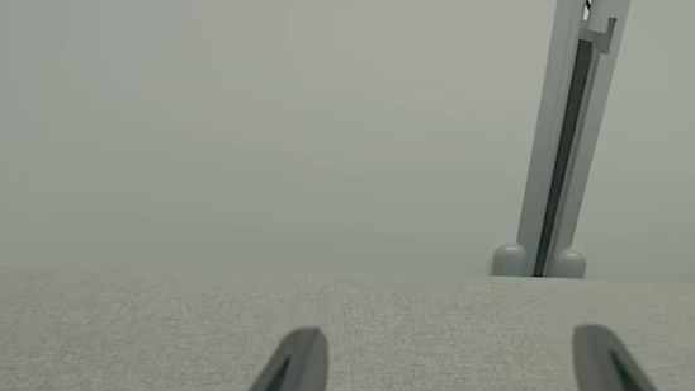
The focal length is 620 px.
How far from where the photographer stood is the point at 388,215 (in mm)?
731

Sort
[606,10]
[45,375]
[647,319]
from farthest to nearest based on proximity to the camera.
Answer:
[606,10]
[647,319]
[45,375]

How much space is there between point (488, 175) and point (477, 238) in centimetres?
7.9

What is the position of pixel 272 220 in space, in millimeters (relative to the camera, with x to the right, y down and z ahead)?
(-83, 31, 741)

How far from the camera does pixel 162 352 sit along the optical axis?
0.325m

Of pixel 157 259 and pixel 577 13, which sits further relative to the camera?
pixel 157 259

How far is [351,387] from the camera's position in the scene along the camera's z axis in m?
0.293

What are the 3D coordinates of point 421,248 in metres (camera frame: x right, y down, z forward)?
(0.088, 0.063, 0.746)

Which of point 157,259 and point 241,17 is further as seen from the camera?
point 157,259

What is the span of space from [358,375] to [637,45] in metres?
0.508

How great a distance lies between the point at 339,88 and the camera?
681 millimetres

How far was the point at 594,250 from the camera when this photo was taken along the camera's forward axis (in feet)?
2.386

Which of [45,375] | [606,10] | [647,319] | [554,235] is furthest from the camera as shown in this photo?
[554,235]

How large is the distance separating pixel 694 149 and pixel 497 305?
43.5 centimetres

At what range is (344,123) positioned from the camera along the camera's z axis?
0.694 m

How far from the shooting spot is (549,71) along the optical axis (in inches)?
25.99

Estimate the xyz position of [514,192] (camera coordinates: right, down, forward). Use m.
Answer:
(0.192, -0.005, 0.713)

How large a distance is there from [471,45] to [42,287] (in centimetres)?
44.9

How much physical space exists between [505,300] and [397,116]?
342 millimetres

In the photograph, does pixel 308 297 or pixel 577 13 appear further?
pixel 577 13

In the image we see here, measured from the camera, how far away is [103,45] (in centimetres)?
67.9

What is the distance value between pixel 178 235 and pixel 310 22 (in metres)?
0.281

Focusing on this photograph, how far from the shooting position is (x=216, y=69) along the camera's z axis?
0.681 meters
